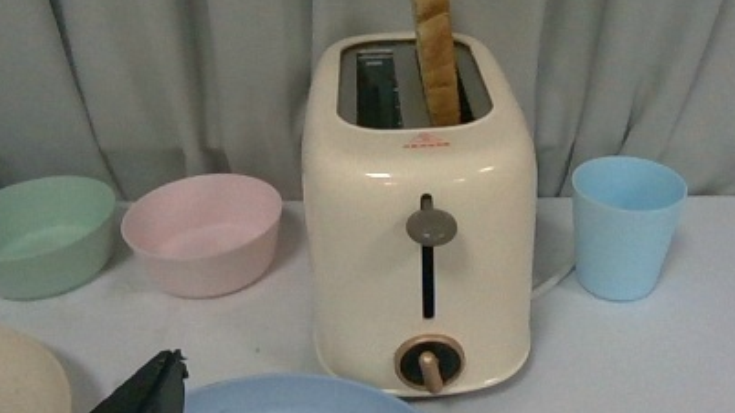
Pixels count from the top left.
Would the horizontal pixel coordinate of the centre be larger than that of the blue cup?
No
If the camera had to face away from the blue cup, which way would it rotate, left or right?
Left
